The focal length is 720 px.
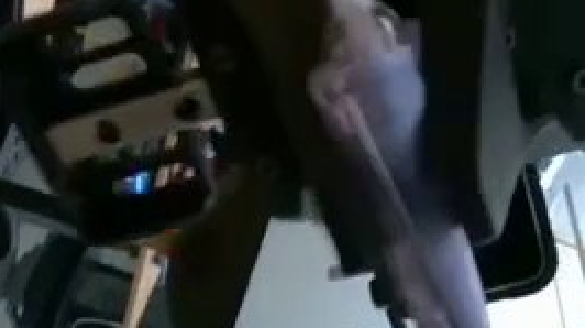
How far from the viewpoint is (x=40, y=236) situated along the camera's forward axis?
3243 millimetres

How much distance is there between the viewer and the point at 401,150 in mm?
91

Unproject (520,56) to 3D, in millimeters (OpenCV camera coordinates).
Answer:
(45, -21, 139)

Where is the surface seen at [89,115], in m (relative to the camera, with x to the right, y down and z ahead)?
(-0.046, -0.011, 0.171)

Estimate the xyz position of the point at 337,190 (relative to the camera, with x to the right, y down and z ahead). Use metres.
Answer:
(0.006, 0.004, 0.093)

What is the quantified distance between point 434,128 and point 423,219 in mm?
12

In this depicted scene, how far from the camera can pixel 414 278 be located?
3.58 inches

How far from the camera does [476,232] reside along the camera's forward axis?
8.9 centimetres

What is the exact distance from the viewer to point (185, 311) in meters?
0.428

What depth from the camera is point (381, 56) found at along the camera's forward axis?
91 mm

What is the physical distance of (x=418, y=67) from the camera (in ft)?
0.320

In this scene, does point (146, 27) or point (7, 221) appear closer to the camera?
point (146, 27)

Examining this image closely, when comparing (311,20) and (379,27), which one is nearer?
(379,27)

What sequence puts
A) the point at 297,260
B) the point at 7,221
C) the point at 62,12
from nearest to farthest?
1. the point at 62,12
2. the point at 297,260
3. the point at 7,221

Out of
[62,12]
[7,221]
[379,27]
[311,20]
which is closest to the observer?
[379,27]

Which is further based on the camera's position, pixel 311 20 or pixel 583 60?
pixel 583 60

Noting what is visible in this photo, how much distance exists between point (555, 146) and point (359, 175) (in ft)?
0.234

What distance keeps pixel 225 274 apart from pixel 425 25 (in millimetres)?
320

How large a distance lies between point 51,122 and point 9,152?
1.721ft

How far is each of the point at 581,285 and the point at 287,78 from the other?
4.304m

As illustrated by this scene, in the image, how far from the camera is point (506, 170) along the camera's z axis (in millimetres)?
100

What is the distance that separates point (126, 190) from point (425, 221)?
11.2cm

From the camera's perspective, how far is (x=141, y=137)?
0.171 metres
